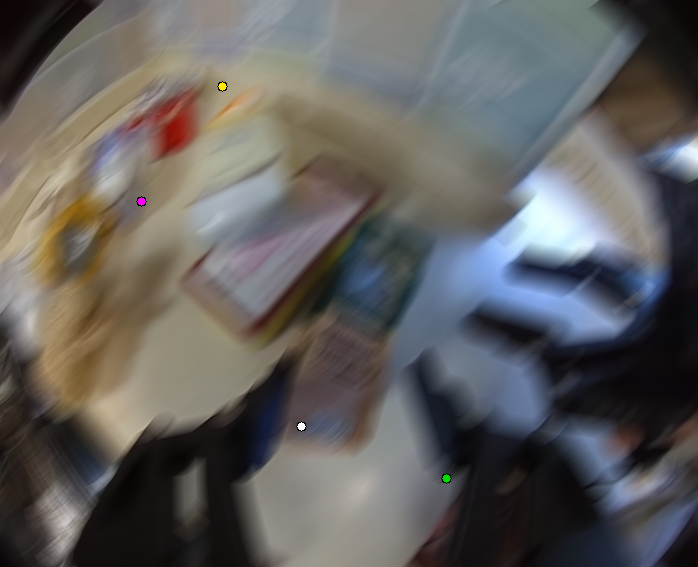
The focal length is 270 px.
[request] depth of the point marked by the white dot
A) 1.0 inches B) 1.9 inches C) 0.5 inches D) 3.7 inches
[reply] D) 3.7 inches
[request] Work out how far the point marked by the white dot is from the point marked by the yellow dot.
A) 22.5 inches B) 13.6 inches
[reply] B) 13.6 inches
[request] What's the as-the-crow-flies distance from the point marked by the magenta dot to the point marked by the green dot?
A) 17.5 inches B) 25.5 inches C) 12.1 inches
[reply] C) 12.1 inches
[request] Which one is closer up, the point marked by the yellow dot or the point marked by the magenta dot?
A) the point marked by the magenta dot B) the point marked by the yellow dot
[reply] A) the point marked by the magenta dot
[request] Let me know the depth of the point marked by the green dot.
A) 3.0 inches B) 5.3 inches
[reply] B) 5.3 inches
